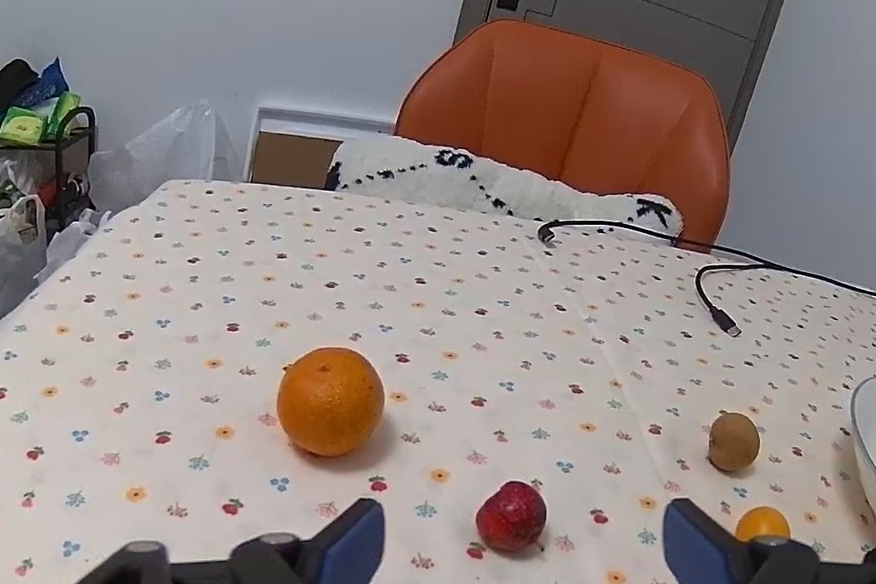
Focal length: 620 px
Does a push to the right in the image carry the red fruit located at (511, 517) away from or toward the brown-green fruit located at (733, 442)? toward
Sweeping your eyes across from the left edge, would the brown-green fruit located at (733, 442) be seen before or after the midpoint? after
